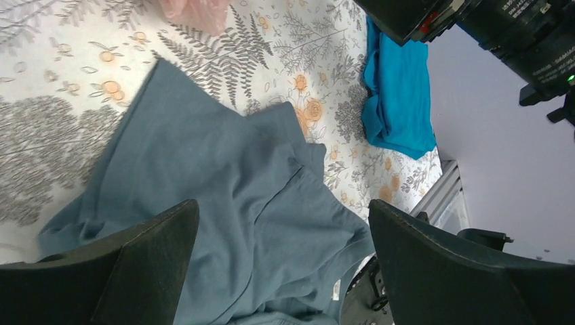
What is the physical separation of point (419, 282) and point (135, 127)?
0.228 m

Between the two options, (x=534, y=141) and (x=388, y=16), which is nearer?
(x=388, y=16)

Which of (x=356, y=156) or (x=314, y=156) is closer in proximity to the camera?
(x=314, y=156)

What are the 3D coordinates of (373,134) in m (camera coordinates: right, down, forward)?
(0.126, -0.047, 0.436)

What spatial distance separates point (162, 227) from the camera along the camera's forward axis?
105 millimetres

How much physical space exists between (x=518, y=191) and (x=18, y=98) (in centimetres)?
81.6

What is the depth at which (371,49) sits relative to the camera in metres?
0.463

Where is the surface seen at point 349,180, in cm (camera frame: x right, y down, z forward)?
(8.7, 2.1, 42.0)

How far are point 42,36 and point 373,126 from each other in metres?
0.381

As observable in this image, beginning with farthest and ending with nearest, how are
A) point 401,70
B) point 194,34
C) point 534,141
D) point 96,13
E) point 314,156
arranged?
1. point 534,141
2. point 401,70
3. point 314,156
4. point 194,34
5. point 96,13

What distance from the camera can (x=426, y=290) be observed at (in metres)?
0.089

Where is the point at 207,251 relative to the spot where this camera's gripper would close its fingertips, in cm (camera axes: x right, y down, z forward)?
(-6.3, 5.0, 8.3)

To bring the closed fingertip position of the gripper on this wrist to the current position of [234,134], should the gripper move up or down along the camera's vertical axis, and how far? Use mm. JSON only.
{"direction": "up", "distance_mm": 49}

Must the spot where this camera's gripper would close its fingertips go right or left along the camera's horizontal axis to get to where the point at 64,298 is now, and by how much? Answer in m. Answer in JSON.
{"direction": "left", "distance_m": 0.044}

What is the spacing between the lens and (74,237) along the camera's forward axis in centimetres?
17.2

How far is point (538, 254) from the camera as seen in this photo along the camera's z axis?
358 mm

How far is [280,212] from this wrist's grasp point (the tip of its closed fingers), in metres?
0.162

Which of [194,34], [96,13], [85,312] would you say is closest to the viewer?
[85,312]

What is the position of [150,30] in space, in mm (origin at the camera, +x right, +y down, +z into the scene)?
(-120, -116, 249)

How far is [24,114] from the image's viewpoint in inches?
7.61

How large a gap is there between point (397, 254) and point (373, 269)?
0.366m

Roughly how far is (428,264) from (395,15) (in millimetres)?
264

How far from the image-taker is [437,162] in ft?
2.022

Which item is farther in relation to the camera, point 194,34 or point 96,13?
point 194,34

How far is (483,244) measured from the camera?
15.32 inches

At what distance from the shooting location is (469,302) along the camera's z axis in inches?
2.66

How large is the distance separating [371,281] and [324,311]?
120 millimetres
